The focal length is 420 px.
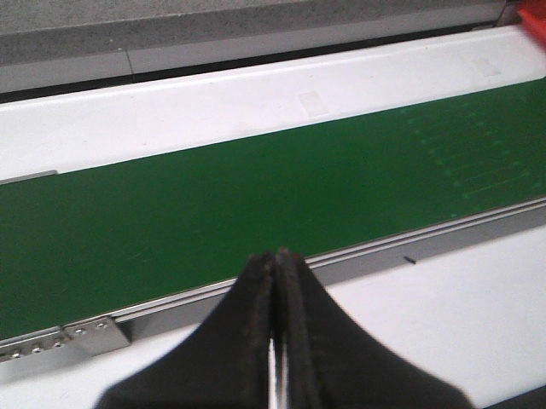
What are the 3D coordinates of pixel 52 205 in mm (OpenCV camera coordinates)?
(-195, 18, 372)

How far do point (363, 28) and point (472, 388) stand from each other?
1.587 ft

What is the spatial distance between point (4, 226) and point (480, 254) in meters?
0.451

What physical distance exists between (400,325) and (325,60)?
0.396 m

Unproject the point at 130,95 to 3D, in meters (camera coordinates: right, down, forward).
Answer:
(-0.191, -0.121, 0.562)

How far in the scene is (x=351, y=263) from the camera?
0.425 m

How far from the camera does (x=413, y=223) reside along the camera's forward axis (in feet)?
1.220

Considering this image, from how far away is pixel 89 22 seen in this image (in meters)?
0.492

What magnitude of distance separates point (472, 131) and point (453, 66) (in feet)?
0.737

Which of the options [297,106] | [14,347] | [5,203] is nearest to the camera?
[14,347]

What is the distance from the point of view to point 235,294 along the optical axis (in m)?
0.092

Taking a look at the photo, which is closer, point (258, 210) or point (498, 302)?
point (258, 210)

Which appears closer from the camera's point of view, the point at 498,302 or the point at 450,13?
the point at 498,302

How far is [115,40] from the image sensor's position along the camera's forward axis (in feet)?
1.695

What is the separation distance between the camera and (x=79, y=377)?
353mm

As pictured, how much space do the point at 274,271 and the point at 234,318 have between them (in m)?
0.030

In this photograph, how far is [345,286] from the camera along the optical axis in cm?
41.0

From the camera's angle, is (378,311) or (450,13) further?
(450,13)

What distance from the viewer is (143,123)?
1.743ft

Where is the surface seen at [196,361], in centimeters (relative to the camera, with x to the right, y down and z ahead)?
(-1.2, 2.8, 6.7)

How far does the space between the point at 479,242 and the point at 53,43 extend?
53.2 centimetres

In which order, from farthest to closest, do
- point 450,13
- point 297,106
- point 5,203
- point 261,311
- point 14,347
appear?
point 450,13 → point 297,106 → point 5,203 → point 14,347 → point 261,311

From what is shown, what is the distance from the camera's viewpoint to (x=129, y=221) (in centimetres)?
36.5
